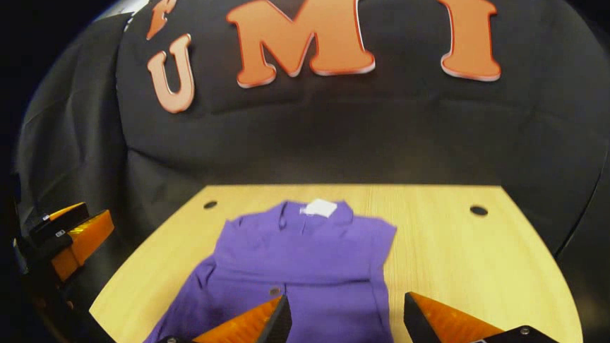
[request] Tell me the distance from the viewpoint to the light wooden table @ (x=471, y=260). In mm, please. Return JSON.
[reply] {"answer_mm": 322}
[request] Given point (x=491, y=97) and point (x=177, y=214), return the one farther from the camera. Return JSON.
[reply] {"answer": "point (x=177, y=214)"}
[request] Which is more close to camera, point (x=481, y=169) or point (x=459, y=291)? Return JSON.
[reply] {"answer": "point (x=459, y=291)"}
[request] depth of point (x=371, y=68)
In mm, please. Return JSON.
[reply] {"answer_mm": 452}
[request] What's the distance between point (x=186, y=273) and the light wooden table @ (x=471, y=260)? In mm, please. Return JSON.
[reply] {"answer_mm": 618}
[request] Which is the more faraway one, point (x=186, y=273) or point (x=418, y=198)? Return JSON.
[reply] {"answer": "point (x=418, y=198)"}
[request] Point (x=481, y=169) from point (x=491, y=97), distance? In mm, please. Return JSON.
[reply] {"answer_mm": 254}
